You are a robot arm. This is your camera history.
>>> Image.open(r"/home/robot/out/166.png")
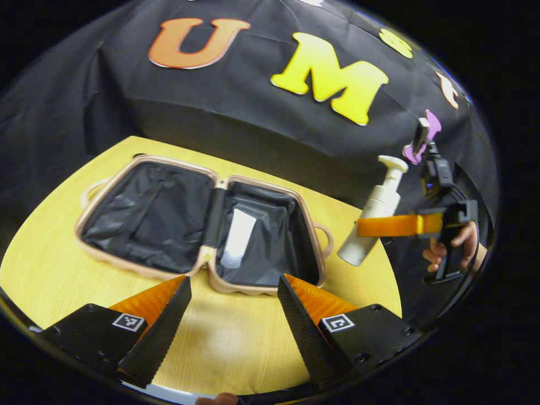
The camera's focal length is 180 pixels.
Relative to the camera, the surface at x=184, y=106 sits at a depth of 16.9 inches.
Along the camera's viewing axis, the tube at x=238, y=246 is 12.9 inches out.
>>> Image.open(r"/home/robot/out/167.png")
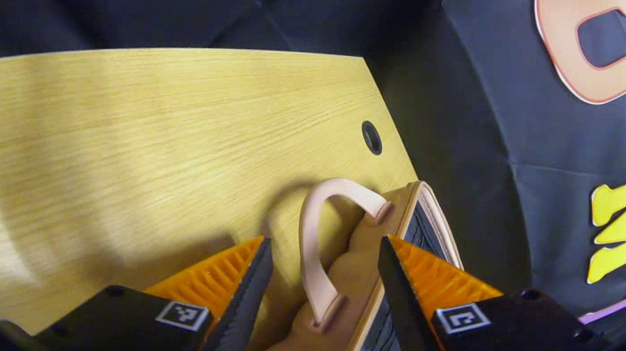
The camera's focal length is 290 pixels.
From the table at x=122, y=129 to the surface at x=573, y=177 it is 23.6 inches.
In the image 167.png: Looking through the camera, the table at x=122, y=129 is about 3.9 inches away.
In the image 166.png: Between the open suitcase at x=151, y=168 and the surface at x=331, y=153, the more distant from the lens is the surface at x=331, y=153.
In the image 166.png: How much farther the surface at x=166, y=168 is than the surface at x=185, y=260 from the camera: 5.4 inches.
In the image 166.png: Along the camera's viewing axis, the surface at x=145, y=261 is 7.4 inches out.
